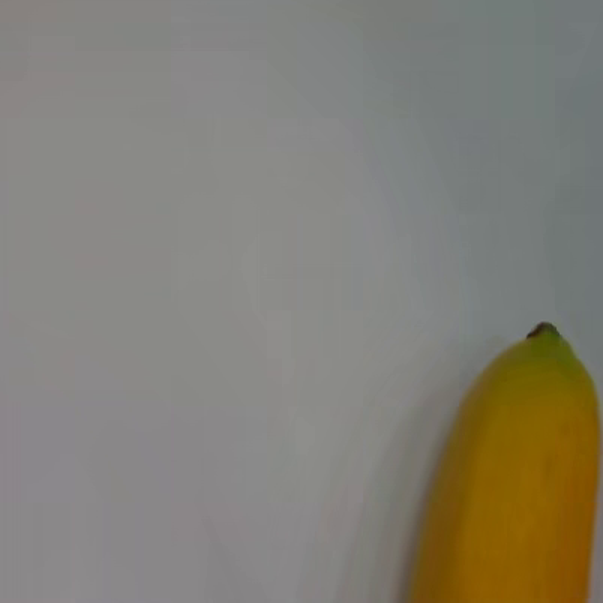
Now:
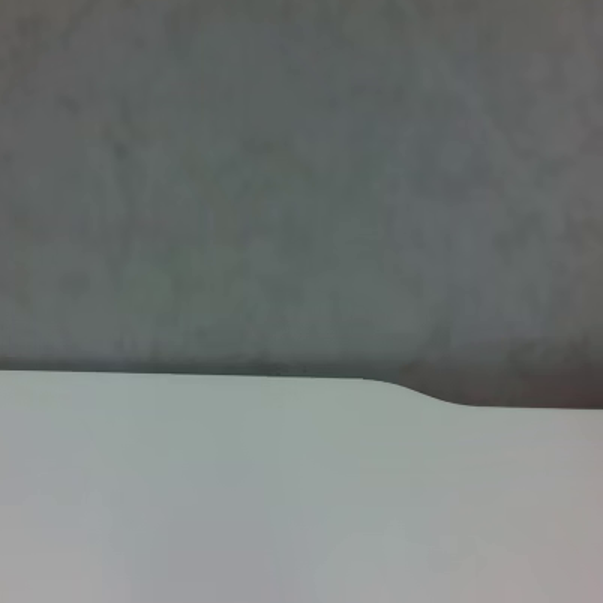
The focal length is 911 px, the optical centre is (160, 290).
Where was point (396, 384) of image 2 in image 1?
out of view
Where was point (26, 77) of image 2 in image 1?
out of view
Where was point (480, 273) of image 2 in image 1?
out of view
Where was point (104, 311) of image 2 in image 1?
out of view
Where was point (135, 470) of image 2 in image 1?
out of view
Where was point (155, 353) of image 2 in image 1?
out of view
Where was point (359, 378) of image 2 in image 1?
out of view
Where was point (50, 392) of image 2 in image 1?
out of view
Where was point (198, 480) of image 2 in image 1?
out of view
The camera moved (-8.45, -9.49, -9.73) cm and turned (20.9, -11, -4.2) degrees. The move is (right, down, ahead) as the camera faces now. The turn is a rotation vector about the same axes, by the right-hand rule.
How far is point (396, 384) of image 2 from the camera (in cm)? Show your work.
Same point in image 1: out of view, so can't triangulate
Depth ≈ 59.4 cm
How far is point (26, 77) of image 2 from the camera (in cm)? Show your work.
Same point in image 1: out of view, so can't triangulate
Depth ≈ 52.2 cm
